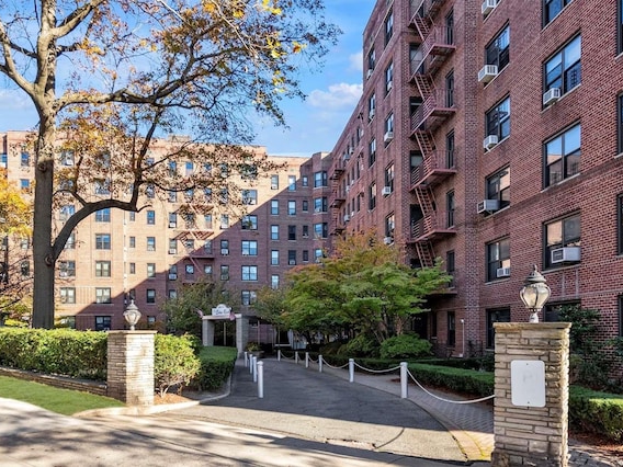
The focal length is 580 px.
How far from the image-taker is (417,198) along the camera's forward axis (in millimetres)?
31498

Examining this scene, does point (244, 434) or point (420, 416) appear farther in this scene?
point (420, 416)

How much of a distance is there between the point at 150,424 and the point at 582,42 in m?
16.2

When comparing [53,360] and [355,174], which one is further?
[355,174]

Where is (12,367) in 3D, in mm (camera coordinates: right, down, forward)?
(-8680, 3901, 16700)

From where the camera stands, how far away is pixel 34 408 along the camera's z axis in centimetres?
1102

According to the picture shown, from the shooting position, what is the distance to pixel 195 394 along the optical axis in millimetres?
15157

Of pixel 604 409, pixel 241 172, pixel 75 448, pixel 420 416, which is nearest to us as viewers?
pixel 75 448

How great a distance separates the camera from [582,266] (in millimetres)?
17265

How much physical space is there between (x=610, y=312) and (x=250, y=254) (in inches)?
1860

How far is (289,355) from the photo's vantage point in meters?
44.4

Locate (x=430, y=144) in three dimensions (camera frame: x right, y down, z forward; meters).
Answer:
(6.34, -4.76, 30.80)

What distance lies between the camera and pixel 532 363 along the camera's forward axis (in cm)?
798

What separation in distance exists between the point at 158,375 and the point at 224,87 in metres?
9.47

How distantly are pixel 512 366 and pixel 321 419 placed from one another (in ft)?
18.2

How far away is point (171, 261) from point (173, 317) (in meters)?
15.0

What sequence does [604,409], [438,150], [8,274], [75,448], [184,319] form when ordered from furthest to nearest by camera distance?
1. [184,319]
2. [8,274]
3. [438,150]
4. [604,409]
5. [75,448]

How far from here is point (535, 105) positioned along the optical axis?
812 inches

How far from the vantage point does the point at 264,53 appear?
1280 cm

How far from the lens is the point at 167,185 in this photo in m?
22.9

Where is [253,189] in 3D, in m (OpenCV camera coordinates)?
(-6.19, -4.77, 61.95)

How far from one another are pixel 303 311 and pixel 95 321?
1319 inches

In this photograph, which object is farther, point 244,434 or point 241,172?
point 241,172
